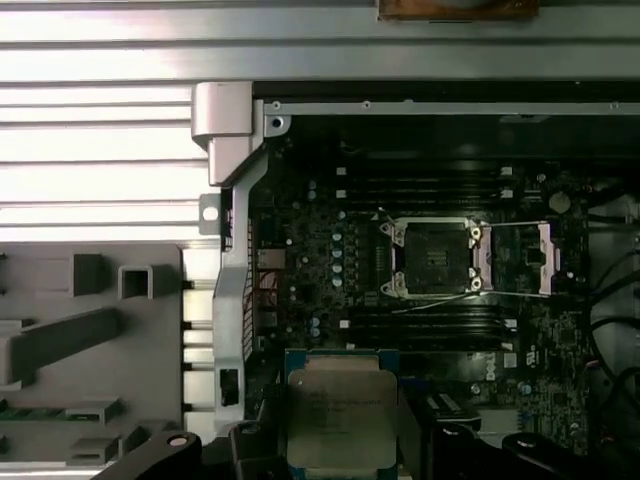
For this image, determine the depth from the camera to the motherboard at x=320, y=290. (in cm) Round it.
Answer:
about 36 cm
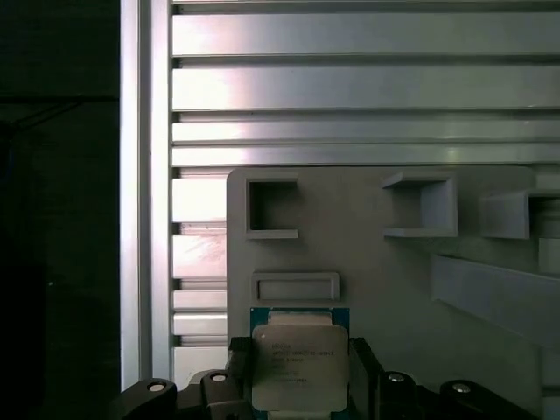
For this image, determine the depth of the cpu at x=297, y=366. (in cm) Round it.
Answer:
about 15 cm
